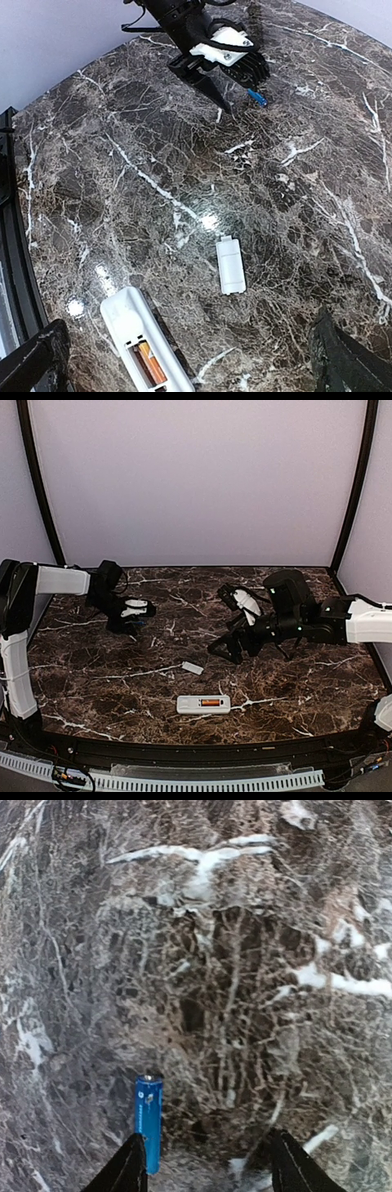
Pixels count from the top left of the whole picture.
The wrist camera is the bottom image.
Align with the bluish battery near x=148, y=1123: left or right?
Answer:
Left
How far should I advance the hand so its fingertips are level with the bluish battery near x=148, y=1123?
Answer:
Approx. 11mm
